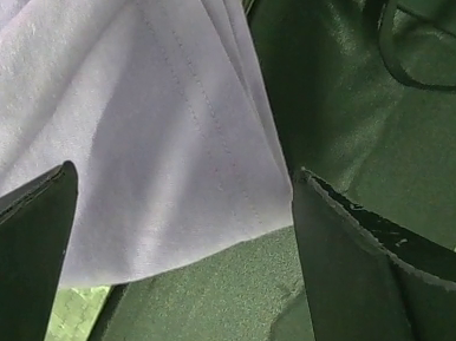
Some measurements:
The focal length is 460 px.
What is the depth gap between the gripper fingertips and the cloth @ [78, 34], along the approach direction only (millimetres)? 46 millimetres.
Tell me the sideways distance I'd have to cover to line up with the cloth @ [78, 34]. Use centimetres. Roughly 3.8 centimetres left.
